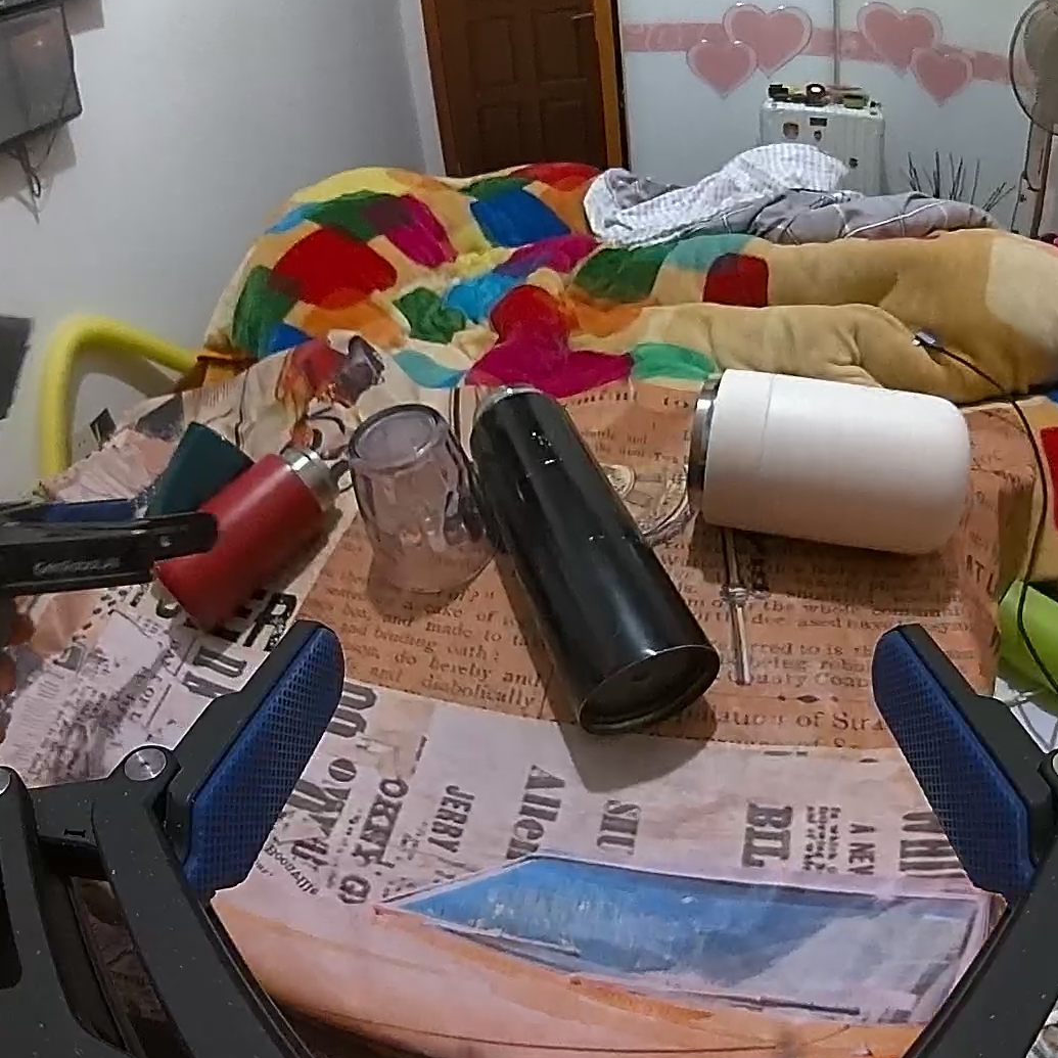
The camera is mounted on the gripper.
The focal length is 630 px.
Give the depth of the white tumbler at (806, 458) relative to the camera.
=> 28.4 cm.
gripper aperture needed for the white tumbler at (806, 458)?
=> 7.9 cm.
